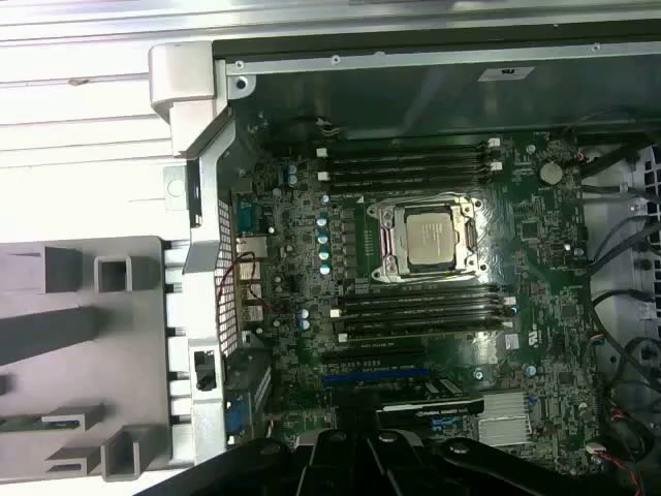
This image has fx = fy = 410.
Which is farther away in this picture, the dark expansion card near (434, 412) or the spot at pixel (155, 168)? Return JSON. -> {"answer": "spot at pixel (155, 168)"}
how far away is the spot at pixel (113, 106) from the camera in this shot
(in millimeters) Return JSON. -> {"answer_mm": 378}
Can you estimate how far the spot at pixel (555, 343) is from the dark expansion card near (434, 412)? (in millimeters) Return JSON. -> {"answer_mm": 149}
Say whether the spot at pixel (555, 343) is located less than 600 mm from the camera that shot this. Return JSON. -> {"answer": true}
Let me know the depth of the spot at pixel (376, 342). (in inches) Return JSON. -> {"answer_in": 14.0}
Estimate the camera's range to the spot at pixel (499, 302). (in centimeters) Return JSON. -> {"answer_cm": 35.0}
